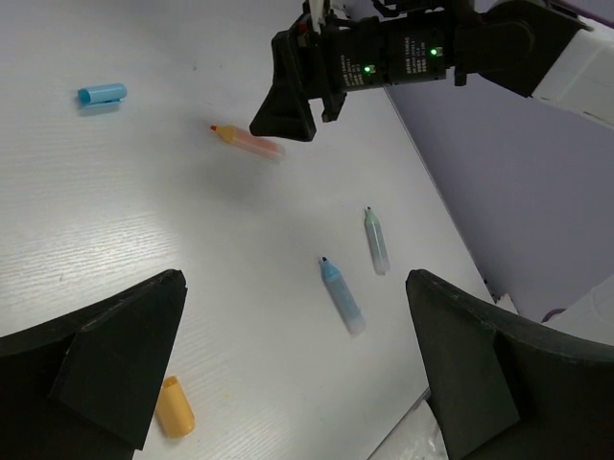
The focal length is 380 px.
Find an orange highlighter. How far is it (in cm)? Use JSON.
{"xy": [231, 134], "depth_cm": 46.1}
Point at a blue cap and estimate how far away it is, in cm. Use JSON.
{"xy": [106, 95], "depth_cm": 35.8}
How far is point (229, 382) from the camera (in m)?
0.344
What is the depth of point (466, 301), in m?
0.104
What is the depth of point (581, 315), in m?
0.391
